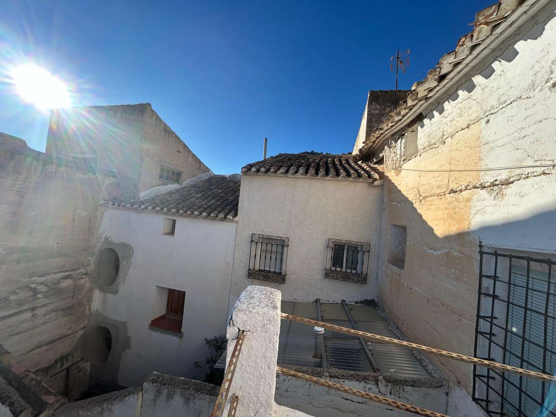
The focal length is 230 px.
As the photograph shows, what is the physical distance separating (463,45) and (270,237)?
4.92 m

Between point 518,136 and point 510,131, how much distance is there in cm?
13

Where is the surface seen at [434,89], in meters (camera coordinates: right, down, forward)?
(2.27, -1.73, 3.40)

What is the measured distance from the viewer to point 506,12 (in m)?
2.14

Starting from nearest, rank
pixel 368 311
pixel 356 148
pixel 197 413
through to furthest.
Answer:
pixel 197 413 → pixel 368 311 → pixel 356 148

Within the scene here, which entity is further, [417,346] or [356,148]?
[356,148]

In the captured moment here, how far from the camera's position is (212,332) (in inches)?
249

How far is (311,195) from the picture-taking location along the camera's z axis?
6.04 metres

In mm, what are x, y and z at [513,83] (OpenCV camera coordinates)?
(2379, -1259, 2363)

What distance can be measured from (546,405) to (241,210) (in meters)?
5.69

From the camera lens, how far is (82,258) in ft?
23.2

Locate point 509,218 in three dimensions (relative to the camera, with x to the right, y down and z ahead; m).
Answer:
(2.28, 0.09, 2.31)

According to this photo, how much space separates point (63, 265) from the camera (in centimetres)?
664

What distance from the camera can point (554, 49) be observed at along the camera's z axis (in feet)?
6.59

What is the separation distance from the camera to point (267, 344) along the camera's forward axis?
5.24 feet

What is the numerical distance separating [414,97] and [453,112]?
2.09 ft

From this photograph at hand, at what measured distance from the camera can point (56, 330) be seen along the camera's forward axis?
21.4 feet

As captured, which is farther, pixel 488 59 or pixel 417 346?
pixel 488 59

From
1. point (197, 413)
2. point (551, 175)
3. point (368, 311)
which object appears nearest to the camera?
point (551, 175)

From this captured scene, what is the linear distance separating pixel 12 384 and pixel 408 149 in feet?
26.6

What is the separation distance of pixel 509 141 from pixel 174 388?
209 inches

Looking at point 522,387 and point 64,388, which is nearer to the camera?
point 522,387

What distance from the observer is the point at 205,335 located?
20.9 ft
